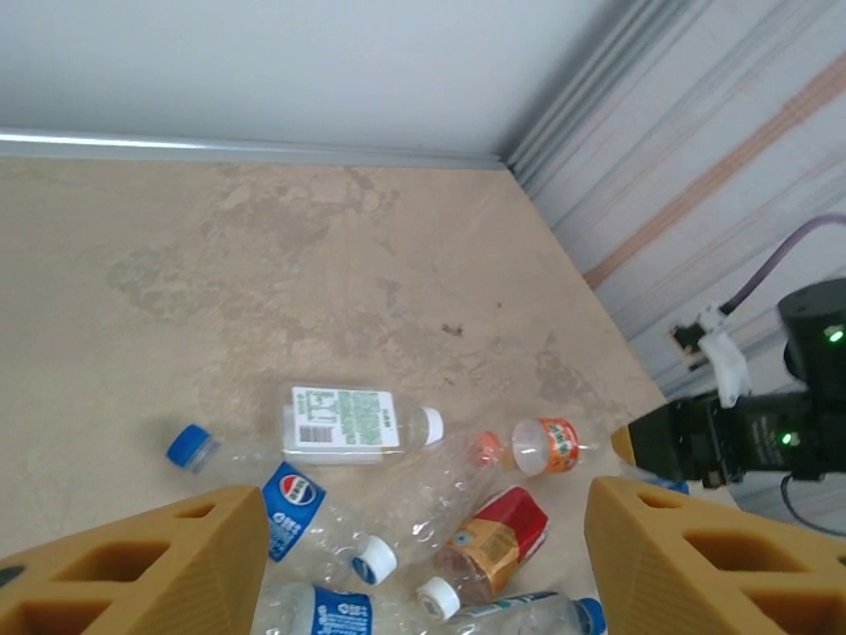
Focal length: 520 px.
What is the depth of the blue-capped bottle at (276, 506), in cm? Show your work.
Real span ≈ 15.7 cm
Endpoints: (182, 431), (351, 566)
Apparent span = √((351 − 182)² + (566 − 431)²) = 216 px
Depth = focal length × real span / apparent span = 520 × 15.7 / 216 = 37.8 cm
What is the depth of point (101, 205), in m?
0.482
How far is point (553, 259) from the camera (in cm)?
81.9
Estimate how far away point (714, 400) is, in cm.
37.7
